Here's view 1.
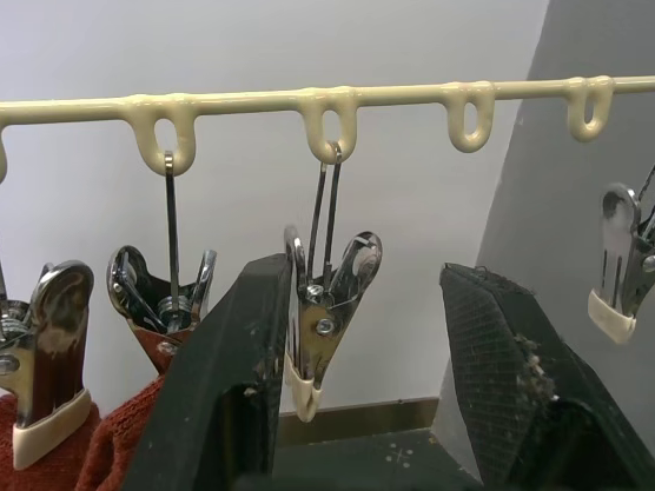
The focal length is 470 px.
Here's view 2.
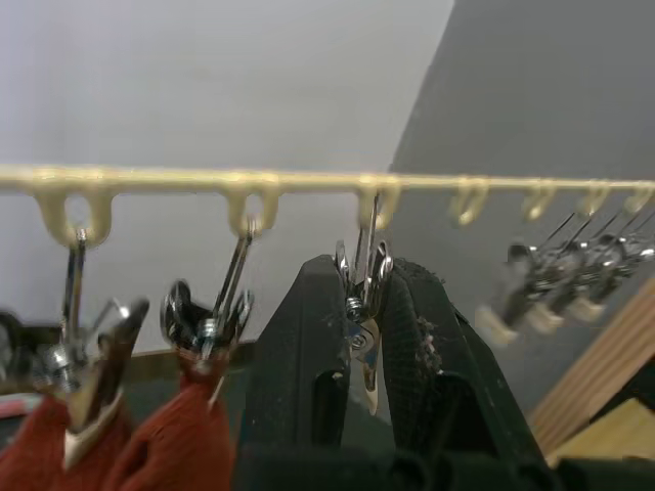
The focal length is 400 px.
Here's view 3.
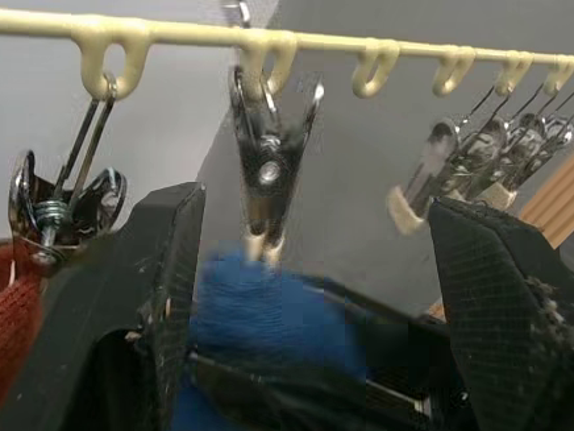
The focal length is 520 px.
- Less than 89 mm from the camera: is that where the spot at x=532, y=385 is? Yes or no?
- Yes.
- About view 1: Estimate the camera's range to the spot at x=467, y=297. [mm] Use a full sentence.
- In camera coordinates, the spot at x=467, y=297 has a depth of 90 mm.
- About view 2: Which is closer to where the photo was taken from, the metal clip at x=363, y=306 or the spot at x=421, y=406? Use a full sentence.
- Of the spot at x=421, y=406 and the metal clip at x=363, y=306, the one nearer the lens is the spot at x=421, y=406.
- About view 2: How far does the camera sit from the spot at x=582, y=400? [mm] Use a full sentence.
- The picture puts the spot at x=582, y=400 at a depth of 458 mm.
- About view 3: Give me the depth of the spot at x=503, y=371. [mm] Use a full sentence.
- Seen from the camera, the spot at x=503, y=371 lies at a depth of 78 mm.
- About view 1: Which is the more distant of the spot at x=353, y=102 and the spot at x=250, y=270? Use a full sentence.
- Between the spot at x=353, y=102 and the spot at x=250, y=270, the object deeper in the scene is the spot at x=353, y=102.
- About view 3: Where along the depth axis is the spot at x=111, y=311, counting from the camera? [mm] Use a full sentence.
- From where the picture was taken, the spot at x=111, y=311 is about 66 mm away.
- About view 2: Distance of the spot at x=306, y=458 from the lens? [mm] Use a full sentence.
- Judging by eye, the spot at x=306, y=458 is 49 mm from the camera.
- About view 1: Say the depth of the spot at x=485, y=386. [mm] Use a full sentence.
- Judging by eye, the spot at x=485, y=386 is 76 mm from the camera.
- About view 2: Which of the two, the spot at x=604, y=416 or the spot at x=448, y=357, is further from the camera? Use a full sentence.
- Between the spot at x=604, y=416 and the spot at x=448, y=357, the object deeper in the scene is the spot at x=604, y=416.
